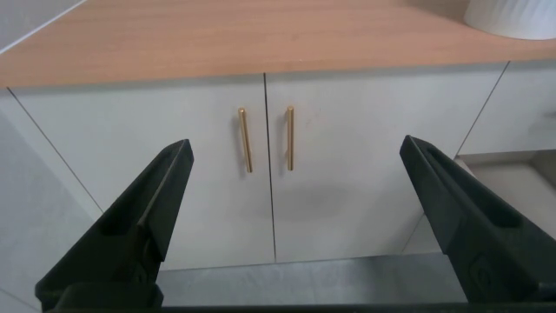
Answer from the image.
<question>Depth reading at the spot at pixel (x=286, y=121), in cm?</question>
<answer>51.7 cm.</answer>
<question>Judging from the image, how far is the spot at pixel (x=112, y=193) from the cabinet doors at (x=264, y=156), in cm?</question>
<answer>33.9 cm.</answer>
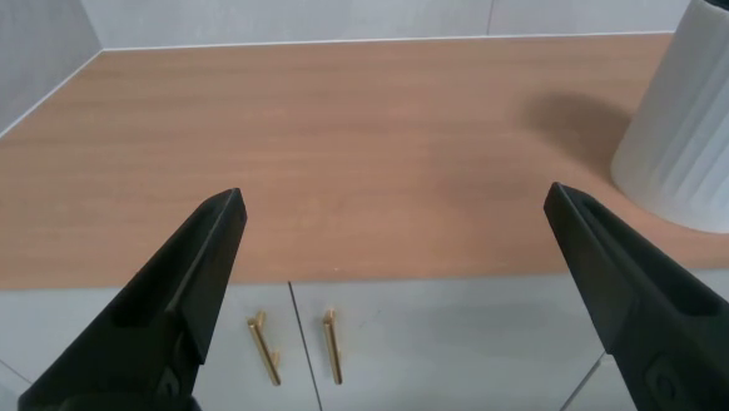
<question>Depth reading at the holder at (x=707, y=113), in cm?</question>
<answer>36.4 cm.</answer>
<question>Judging from the image, how far is the holder at (x=707, y=113) from the spot at pixel (x=159, y=119), in cm?</question>
<answer>67.0 cm.</answer>
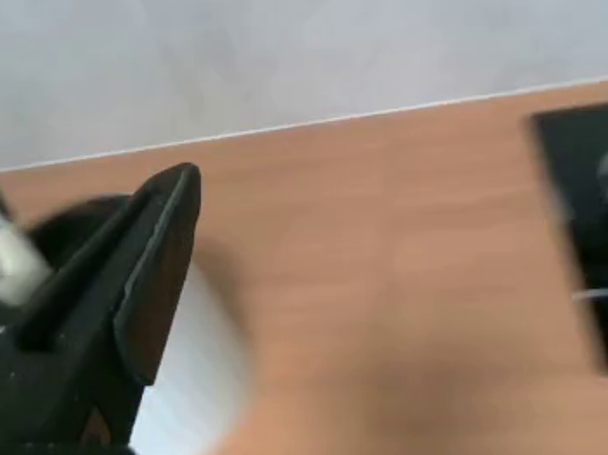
<question>Depth reading at the holder at (x=198, y=381), in cm?</question>
<answer>49.8 cm.</answer>
<question>Judging from the image, how far is the holder at (x=198, y=381) from the spot at pixel (x=312, y=454), in cm?</question>
<answer>11.3 cm.</answer>
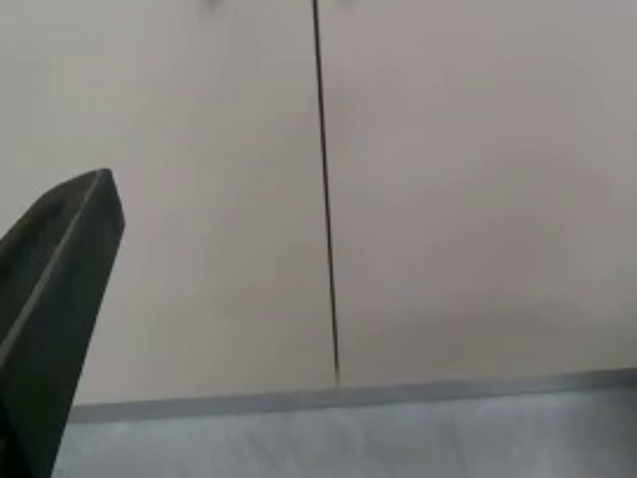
<question>Depth reading at the spot at pixel (x=181, y=476), in cm?</question>
<answer>82.9 cm.</answer>
<question>Judging from the image, how far is the cabinet doors at (x=542, y=73) from the spot at pixel (x=504, y=404), in cm?</question>
<answer>48.1 cm.</answer>
